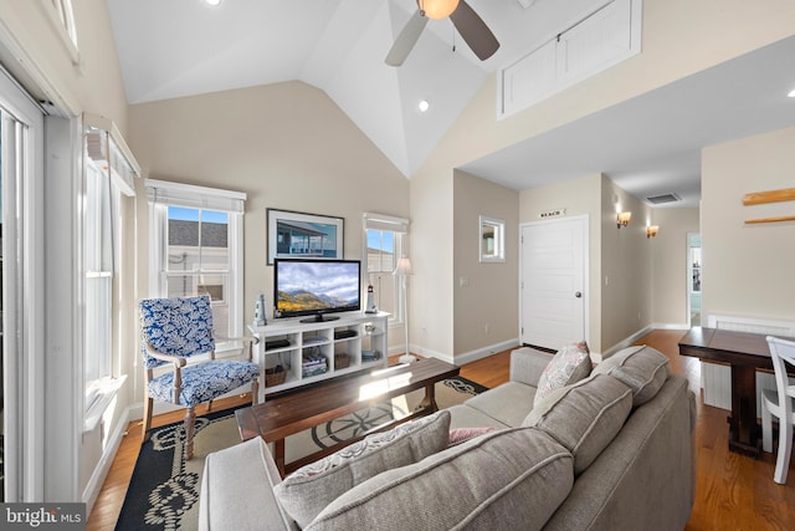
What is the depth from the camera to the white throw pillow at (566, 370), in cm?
144.2
